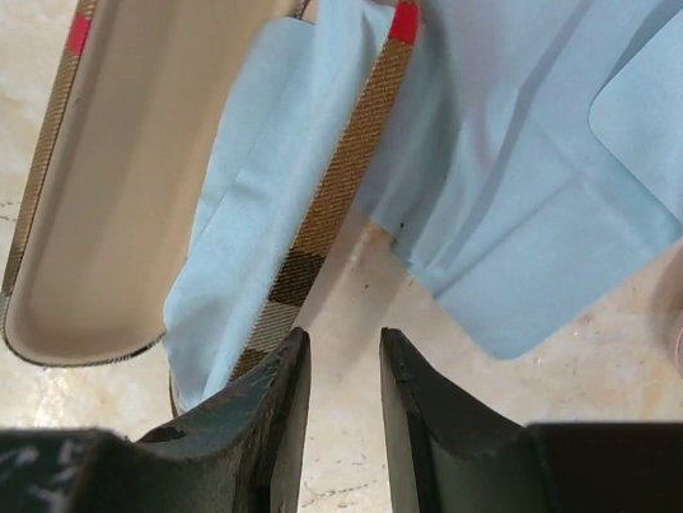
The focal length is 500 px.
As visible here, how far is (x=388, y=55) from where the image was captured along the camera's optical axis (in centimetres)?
12.1

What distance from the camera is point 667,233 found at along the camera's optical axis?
0.540 feet

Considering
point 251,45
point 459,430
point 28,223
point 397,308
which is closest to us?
point 459,430

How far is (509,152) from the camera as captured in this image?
17.0 cm

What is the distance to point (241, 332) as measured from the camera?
14.4 centimetres

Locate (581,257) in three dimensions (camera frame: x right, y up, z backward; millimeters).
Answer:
(86, 0, -174)

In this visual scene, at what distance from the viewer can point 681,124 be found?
5.92 inches

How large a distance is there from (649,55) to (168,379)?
213 mm

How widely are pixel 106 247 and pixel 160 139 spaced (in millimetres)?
40

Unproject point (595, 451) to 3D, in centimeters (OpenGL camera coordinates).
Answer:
(1.7, -1.3, -3.2)

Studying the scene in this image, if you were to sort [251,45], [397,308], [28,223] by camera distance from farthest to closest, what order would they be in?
[397,308] > [251,45] > [28,223]

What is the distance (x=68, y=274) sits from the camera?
0.161 meters

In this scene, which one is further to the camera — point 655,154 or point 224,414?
point 655,154

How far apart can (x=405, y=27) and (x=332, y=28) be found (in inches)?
0.88

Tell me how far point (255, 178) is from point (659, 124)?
0.132 m

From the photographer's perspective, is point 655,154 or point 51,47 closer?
point 655,154

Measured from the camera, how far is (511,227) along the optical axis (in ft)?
0.576

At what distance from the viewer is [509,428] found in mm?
75

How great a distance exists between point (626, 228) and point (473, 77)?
0.075 metres

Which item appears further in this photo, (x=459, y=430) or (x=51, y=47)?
(x=51, y=47)

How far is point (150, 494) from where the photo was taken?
1.63 inches

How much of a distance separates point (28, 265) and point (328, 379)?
0.112 m

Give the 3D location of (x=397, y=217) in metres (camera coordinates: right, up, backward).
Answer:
(0.020, 0.014, -0.181)
